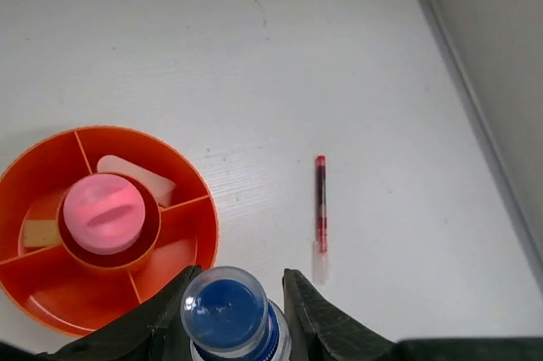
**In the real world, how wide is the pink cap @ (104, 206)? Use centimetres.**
4.1 cm

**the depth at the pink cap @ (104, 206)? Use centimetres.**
19.7 cm

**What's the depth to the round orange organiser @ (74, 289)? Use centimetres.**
29.7 cm

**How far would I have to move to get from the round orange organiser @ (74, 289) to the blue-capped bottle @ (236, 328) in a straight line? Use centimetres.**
25.2 cm

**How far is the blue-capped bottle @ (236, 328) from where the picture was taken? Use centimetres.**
8.8 cm

